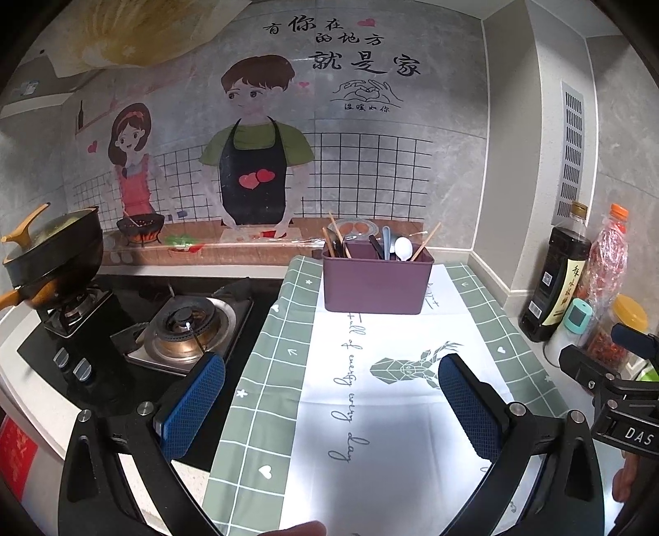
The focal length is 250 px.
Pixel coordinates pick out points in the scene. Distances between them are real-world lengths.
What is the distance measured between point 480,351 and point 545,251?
0.818 feet

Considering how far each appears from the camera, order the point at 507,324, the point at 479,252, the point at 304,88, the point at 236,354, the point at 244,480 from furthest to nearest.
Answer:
1. the point at 479,252
2. the point at 304,88
3. the point at 507,324
4. the point at 236,354
5. the point at 244,480

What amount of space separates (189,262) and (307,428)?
561 millimetres

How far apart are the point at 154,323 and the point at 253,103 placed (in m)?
0.50

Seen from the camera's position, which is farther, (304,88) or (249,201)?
(249,201)

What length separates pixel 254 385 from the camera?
0.30m

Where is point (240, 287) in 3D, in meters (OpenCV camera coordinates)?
(-0.166, 0.017, 0.446)

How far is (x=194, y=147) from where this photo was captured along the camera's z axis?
486 millimetres

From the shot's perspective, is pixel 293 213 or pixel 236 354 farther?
pixel 293 213

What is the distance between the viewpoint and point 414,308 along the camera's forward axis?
443mm

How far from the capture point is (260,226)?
0.59m

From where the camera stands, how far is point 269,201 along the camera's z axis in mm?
556

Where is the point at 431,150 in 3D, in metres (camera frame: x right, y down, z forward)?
(0.222, -0.284, 0.480)

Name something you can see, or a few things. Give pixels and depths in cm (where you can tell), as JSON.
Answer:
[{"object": "purple utensil caddy", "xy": [377, 282], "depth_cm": 42.3}, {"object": "gas stove", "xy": [185, 330], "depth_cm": 35.8}, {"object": "green-and-white cloth", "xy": [370, 412], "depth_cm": 27.8}, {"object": "black pan", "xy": [53, 251]}, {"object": "white spoon", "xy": [403, 248], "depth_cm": 44.7}]

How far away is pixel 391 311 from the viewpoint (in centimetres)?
44.9

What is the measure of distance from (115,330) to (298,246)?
468mm

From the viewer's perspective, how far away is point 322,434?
0.25m

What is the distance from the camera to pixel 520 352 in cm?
33.0
